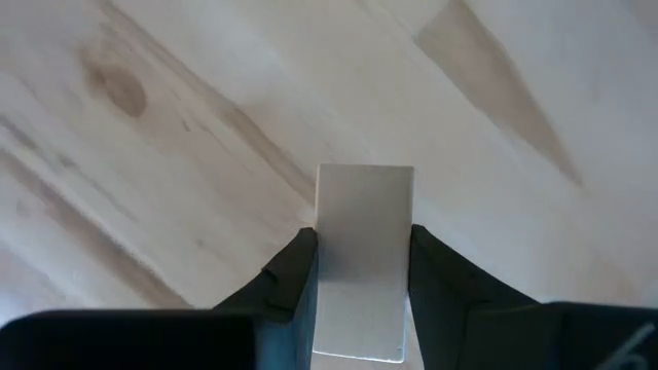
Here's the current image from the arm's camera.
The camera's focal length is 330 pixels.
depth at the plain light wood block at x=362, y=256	103 mm
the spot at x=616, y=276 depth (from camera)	180 mm
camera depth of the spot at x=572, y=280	180 mm
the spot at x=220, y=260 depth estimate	181 mm
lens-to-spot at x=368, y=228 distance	102 mm
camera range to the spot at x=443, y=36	162 mm
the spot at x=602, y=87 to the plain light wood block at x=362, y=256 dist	158 mm
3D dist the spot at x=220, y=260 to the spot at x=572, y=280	192 mm
